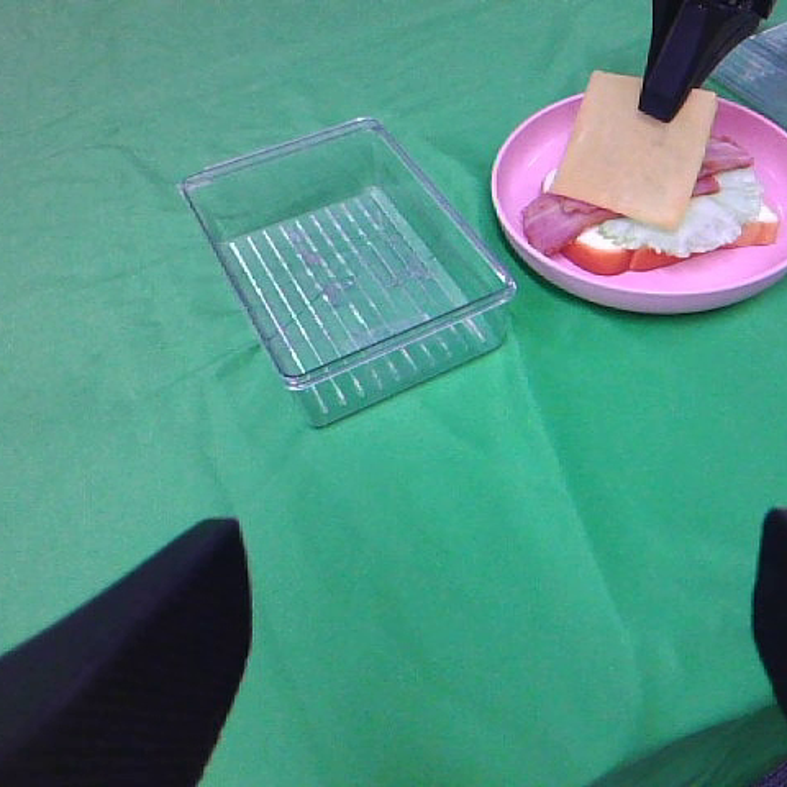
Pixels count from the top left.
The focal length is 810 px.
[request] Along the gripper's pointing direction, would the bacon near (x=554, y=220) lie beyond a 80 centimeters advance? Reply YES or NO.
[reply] NO
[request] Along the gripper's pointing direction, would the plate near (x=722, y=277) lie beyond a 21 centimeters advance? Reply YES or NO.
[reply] YES
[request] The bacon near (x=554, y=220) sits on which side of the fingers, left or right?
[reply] right
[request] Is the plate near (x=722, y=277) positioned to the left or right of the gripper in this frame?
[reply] right
